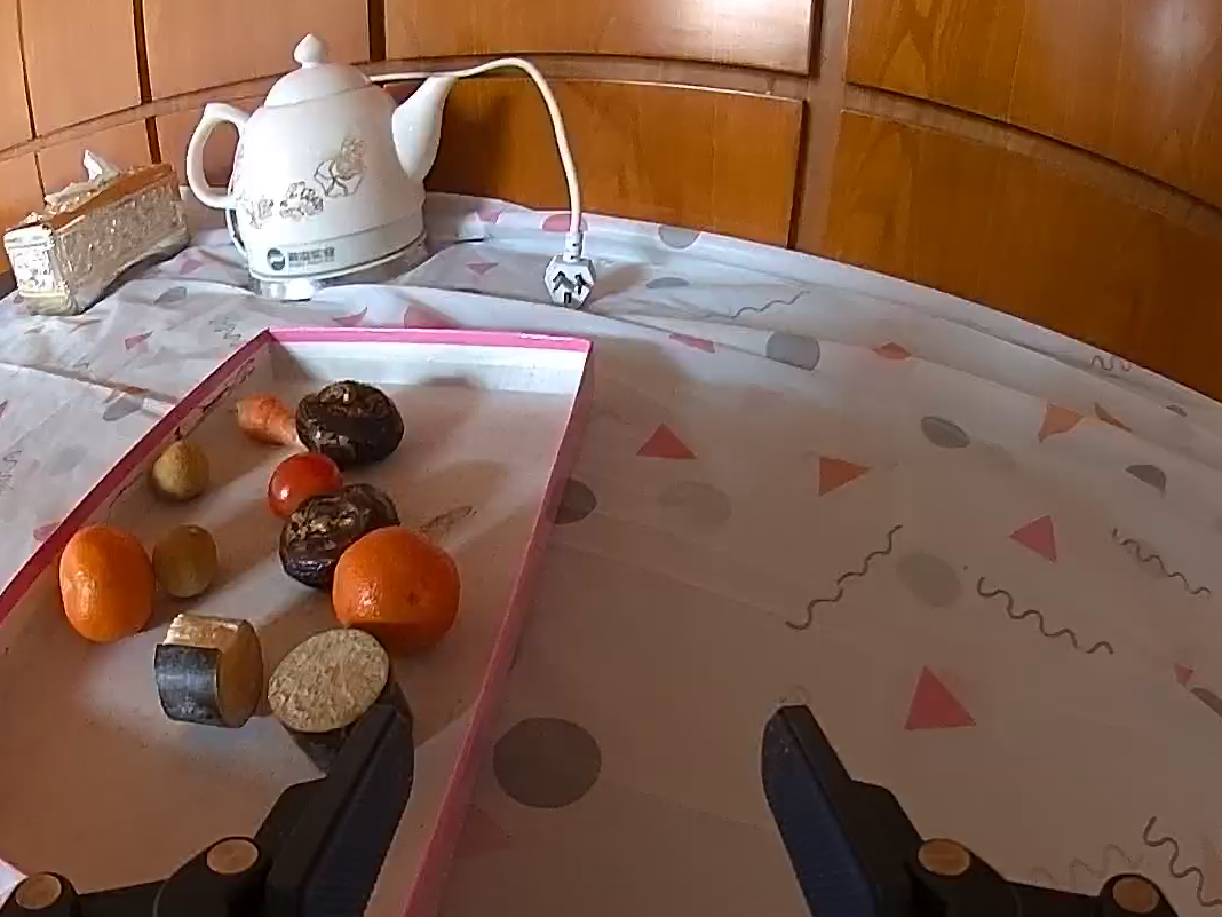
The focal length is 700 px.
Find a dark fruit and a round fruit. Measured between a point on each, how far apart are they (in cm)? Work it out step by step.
Dark fruit: at (349, 419), depth ≈ 27.9 cm
Round fruit: at (394, 579), depth ≈ 19.9 cm
Gap across the image ≈ 7.4 cm
Depth gap = 27.9 - 19.9 = 8.0 cm
Straight-line distance = √(gap across the image² + depth gap²) = √(7.4² + 8.0²) = 10.9 cm
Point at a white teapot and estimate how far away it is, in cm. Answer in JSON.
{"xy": [330, 166], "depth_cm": 41.5}
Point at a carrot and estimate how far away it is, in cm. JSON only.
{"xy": [267, 419], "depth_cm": 30.1}
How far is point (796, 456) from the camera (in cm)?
31.9
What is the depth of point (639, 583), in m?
0.252
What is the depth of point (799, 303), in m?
0.435
